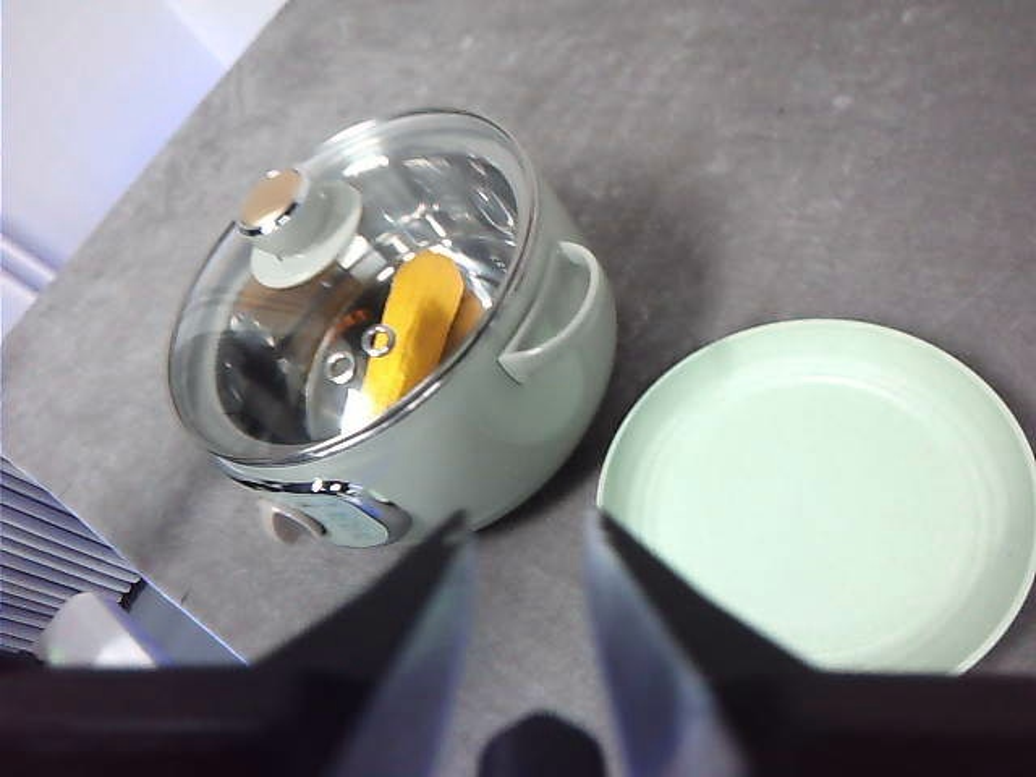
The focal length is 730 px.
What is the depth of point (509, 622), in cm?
41.5
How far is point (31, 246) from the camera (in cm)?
107.9
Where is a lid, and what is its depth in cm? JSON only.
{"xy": [368, 258], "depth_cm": 50.2}
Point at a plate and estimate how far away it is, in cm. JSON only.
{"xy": [829, 476], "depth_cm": 37.1}
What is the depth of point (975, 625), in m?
0.301
